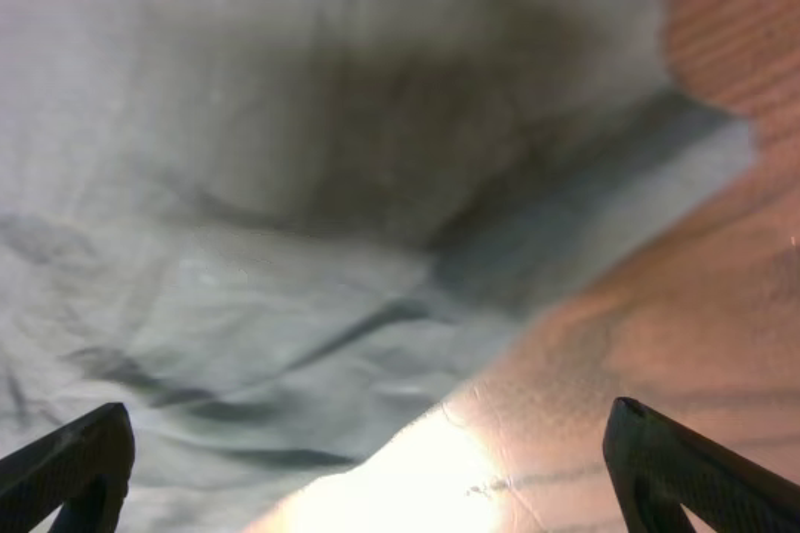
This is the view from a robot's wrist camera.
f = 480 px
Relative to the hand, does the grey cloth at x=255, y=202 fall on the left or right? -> left
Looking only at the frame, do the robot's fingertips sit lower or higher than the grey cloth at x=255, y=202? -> lower
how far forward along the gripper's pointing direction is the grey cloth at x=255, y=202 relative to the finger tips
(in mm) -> 105
